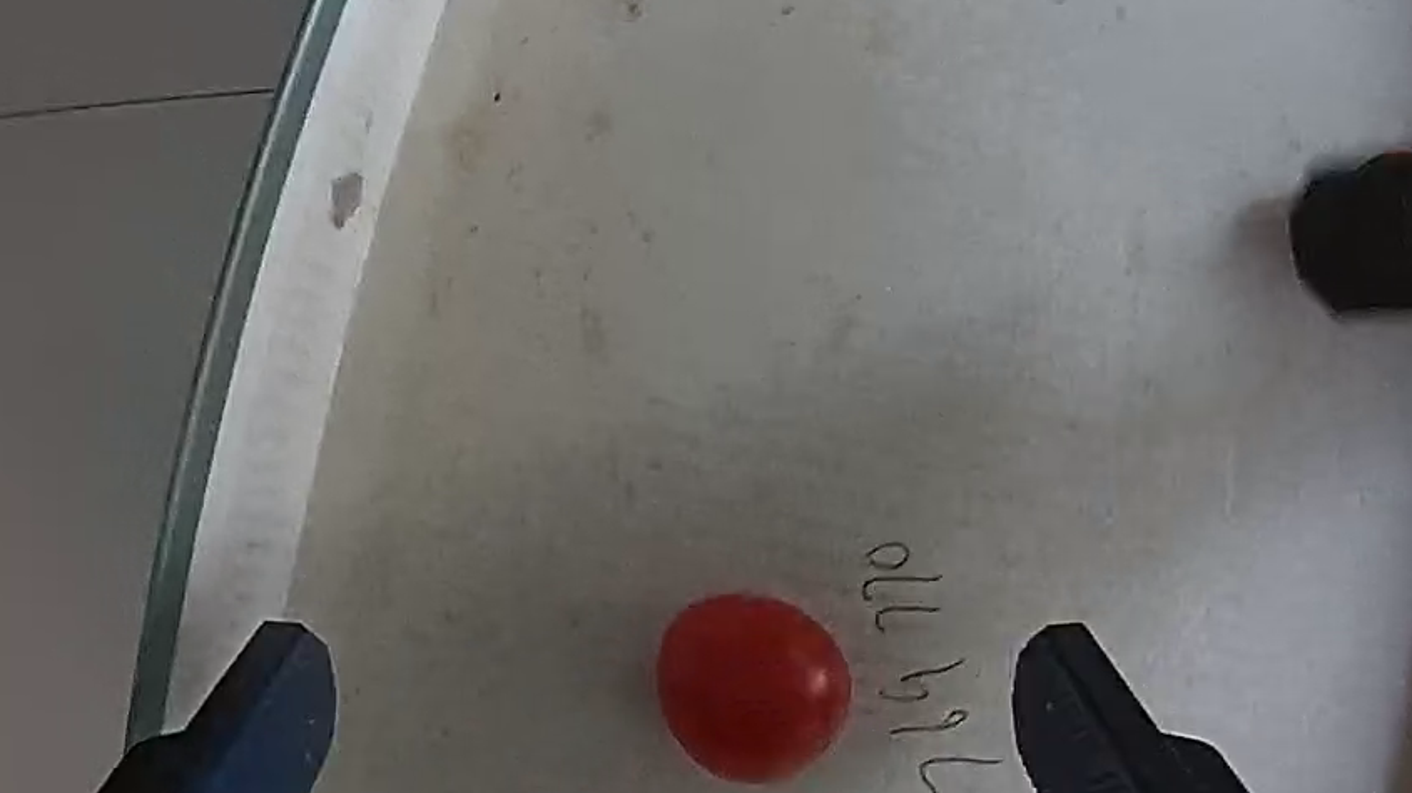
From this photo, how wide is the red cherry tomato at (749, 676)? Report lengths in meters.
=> 0.023 m
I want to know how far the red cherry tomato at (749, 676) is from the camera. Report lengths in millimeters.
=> 114 mm
